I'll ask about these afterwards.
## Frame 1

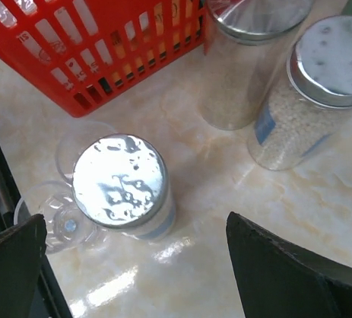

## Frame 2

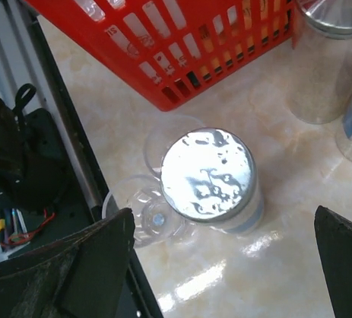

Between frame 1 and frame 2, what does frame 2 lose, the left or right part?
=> right
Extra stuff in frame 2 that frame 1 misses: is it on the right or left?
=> left
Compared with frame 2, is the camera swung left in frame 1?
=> no
